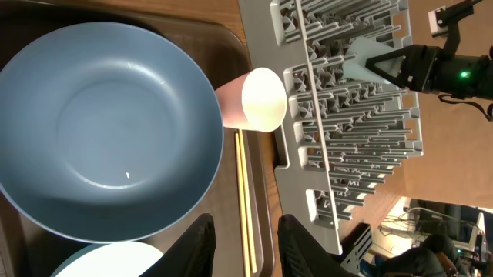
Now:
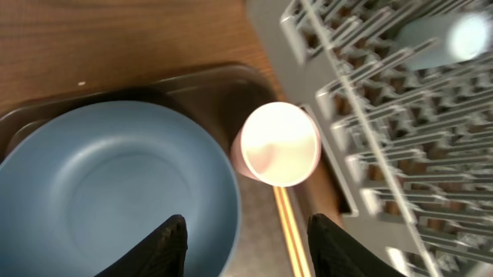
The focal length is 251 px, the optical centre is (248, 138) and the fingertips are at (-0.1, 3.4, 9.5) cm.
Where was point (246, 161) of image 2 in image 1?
[243, 108]
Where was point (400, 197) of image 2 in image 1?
[326, 153]
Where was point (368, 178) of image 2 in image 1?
[303, 140]
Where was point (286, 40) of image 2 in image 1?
[272, 21]
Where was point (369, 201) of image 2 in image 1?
[301, 156]
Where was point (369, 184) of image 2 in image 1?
[304, 144]
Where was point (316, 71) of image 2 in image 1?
[290, 53]
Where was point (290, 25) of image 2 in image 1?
[276, 11]
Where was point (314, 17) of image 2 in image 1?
[301, 12]
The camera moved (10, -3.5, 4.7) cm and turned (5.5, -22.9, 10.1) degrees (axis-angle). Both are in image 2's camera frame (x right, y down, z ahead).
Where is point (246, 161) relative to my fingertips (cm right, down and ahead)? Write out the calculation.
In image 1: (243, 108)
Lens distortion: small
Corrected for the turn = (243, 108) rotated by (-5.5, 22.9, -10.1) degrees = (344, 123)
Disparity in x = 344 - 246 = 98 px
Pixels from centre = 344 - 248 = 96 px
Depth = (focal length * move right - pixels from centre * move ahead) / disparity = (251 * 10 - 96 * 4.7) / 98 = (2510 - 451.2) / 98 = 2058.8 / 98 = 21.0 cm
Right of the camera = (x - centre x) * depth / focal length = (246 - 248) * 21.0 / 251 = -0.2 cm
Down from the camera = (y - centre y) * depth / focal length = (161 - 138) * 21.0 / 251 = 1.9 cm
Offset = (right, down, depth) - fingertips = (-0.2, 1.9, 21.0) - (-0.1, 3.4, 9.5) = (-0.1, -1.5, 11.5) cm
If I closed now, would that point be between the fingertips? no
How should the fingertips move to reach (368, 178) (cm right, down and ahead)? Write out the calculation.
In image 1: (303, 140)
Lens distortion: small
Corrected for the turn = (303, 140) rotated by (-5.5, 22.9, -10.1) degrees = (427, 145)
Disparity in x = 427 - 368 = 59 px
Pixels from centre = 427 - 248 = 179 px
Depth = (focal length * move right - pixels from centre * move ahead) / disparity = (251 * 10 - 179 * 4.7) / 59 = (2510 - 841.3) / 59 = 1668.7 / 59 = 28.3 cm
Right of the camera ≈ 13.7 cm
Down from the camera ≈ 4.6 cm
Offset = (right, down, depth) - fingertips = (13.7, 4.6, 28.3) - (-0.1, 3.4, 9.5) = (13.8, 1.2, 18.8) cm
If I closed now, would that point be between the fingertips? no
